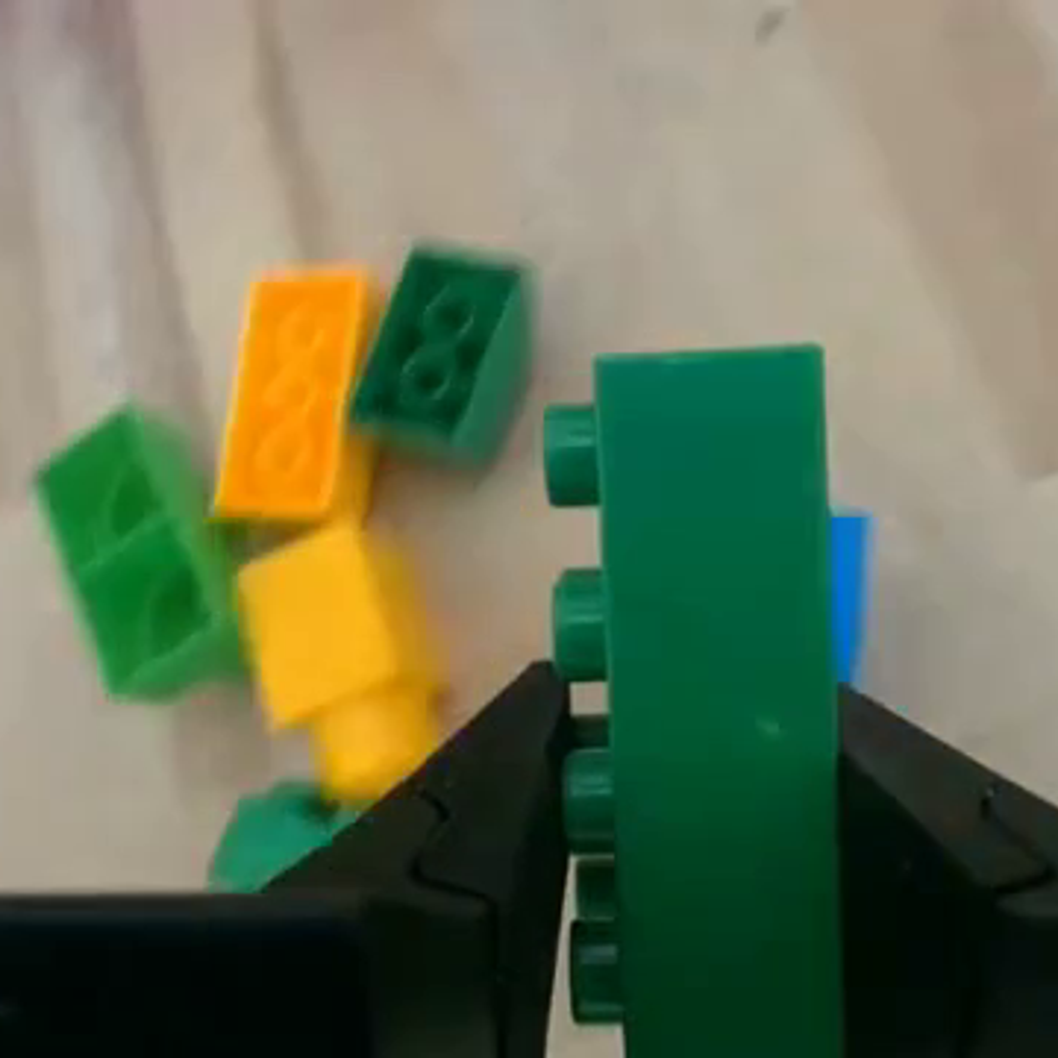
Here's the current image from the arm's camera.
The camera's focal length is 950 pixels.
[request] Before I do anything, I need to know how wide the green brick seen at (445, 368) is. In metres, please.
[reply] approximately 0.037 m
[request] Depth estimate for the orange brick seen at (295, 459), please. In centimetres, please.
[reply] approximately 23.1 cm
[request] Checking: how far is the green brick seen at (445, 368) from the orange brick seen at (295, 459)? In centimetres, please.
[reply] approximately 4.3 cm
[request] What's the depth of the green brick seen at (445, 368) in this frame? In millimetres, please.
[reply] approximately 227 mm
